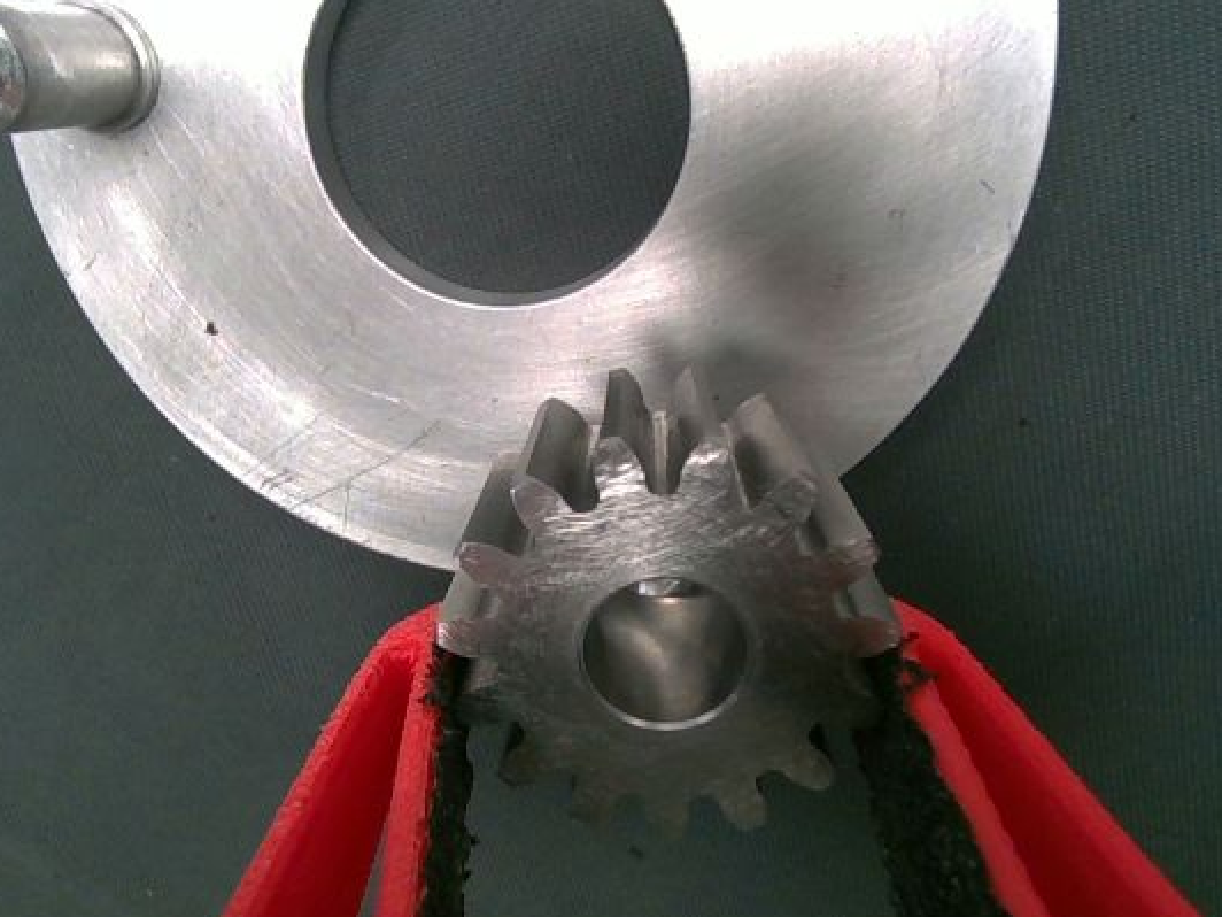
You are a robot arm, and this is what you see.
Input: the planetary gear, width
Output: My estimate is 3.8 centimeters.
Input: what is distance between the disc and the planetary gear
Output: Looks like 6.6 centimeters.
